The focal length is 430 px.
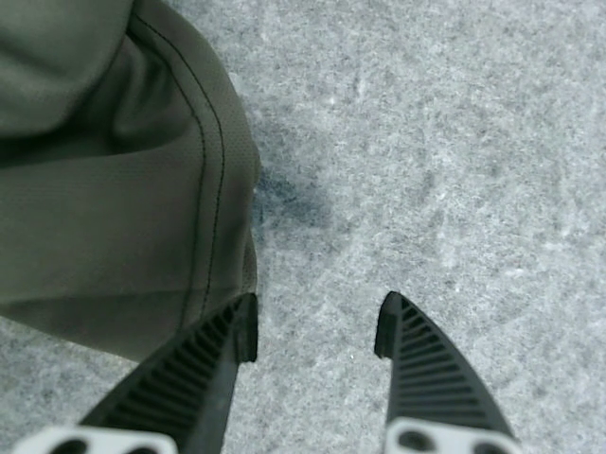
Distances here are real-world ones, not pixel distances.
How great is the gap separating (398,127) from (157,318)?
121mm

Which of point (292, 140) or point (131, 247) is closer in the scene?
point (131, 247)

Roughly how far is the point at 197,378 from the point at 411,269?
0.351 ft

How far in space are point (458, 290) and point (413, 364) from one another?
90 millimetres

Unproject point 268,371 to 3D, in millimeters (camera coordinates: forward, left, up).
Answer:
(165, 11, -57)

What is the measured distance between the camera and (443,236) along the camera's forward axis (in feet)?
0.58

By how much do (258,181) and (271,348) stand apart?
0.07 m

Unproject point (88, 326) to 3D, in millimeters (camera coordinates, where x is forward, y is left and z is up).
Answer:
(140, 68, -34)

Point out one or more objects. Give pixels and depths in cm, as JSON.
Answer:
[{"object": "olive shirt", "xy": [114, 209], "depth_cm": 13.9}]

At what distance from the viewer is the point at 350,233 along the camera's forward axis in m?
0.17

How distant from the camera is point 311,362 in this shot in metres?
0.17

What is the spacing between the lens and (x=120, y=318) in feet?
0.46

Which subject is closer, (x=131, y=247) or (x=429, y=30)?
(x=131, y=247)

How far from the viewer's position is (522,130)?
187 mm

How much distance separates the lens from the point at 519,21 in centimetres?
19.3

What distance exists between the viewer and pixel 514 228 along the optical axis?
0.18 meters

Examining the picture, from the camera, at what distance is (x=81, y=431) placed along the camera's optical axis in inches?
2.94
